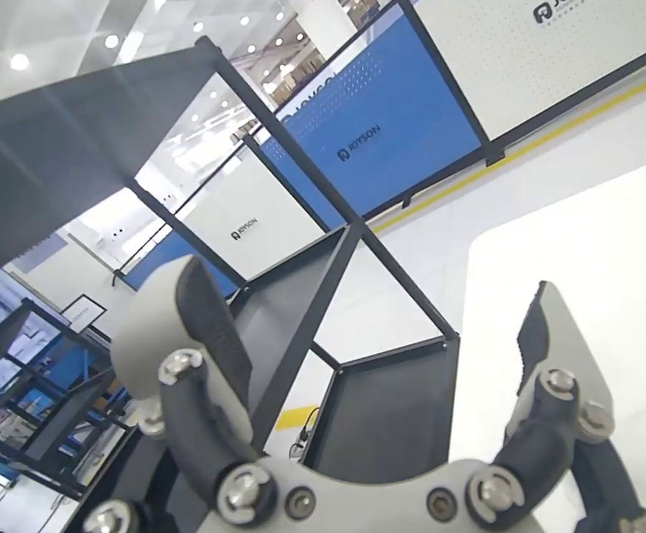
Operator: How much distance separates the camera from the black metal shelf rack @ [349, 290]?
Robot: It's about 2.25 m away.
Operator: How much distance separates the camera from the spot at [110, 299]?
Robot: It's about 3.75 m away.
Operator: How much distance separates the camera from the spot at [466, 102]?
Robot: It's about 1.99 m away.
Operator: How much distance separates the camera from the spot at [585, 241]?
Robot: It's about 0.34 m away.
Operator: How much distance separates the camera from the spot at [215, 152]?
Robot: It's about 4.66 m away.
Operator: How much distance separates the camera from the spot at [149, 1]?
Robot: It's about 3.75 m away.
